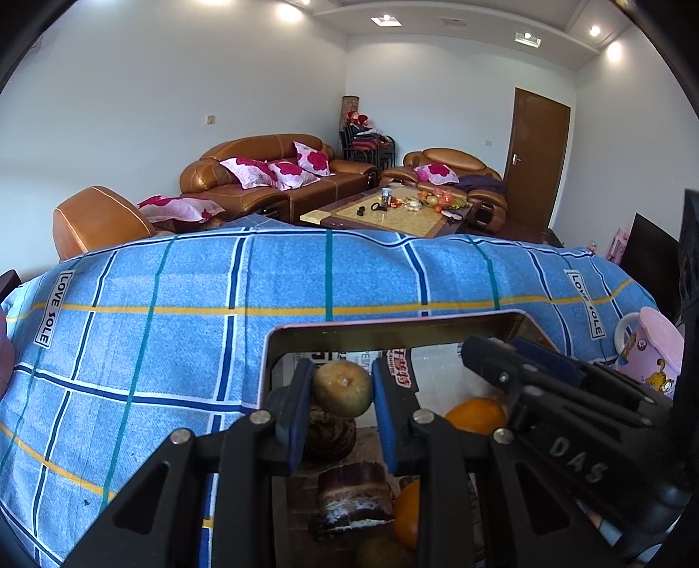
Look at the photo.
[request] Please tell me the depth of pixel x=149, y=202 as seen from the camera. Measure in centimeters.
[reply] ~126.3 centimeters
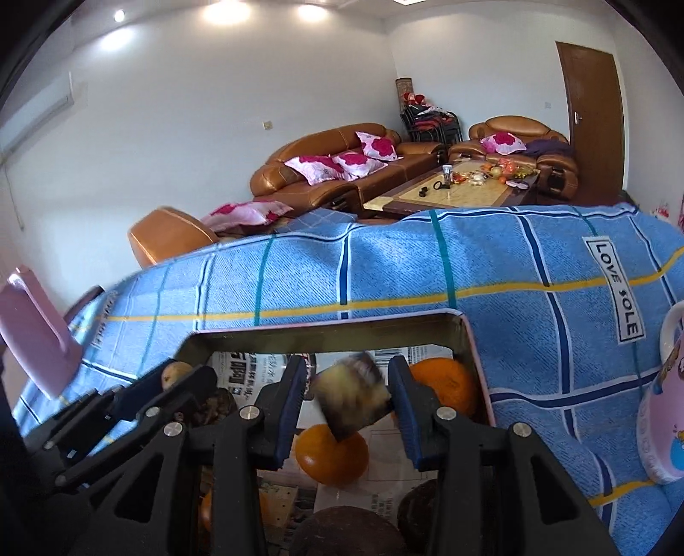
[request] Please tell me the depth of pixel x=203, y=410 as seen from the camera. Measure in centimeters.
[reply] ~14.4 centimeters
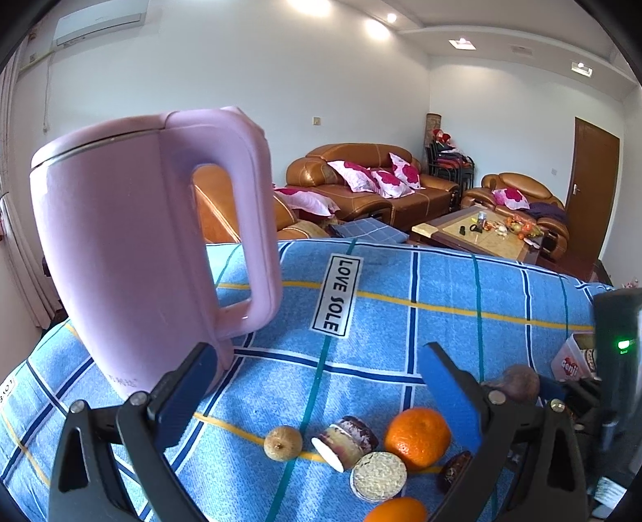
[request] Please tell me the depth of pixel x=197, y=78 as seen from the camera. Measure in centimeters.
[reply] ~141.2 centimeters
